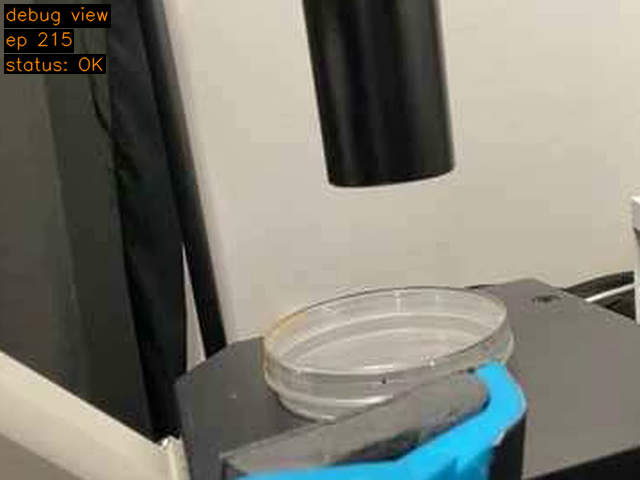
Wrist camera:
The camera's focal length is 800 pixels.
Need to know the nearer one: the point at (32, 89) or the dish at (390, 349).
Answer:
The dish at (390, 349), I think.
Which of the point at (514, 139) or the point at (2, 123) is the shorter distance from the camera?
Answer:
The closer one is the point at (2, 123).
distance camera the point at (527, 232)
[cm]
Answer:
102.9 cm from the camera.
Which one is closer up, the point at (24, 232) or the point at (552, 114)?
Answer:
The point at (24, 232), it seems.
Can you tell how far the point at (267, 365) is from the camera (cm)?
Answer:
That's 28.8 cm.
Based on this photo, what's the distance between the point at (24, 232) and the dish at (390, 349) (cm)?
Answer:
My estimate is 65.9 cm.
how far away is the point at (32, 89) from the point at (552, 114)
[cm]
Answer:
That's roughly 60.1 cm.
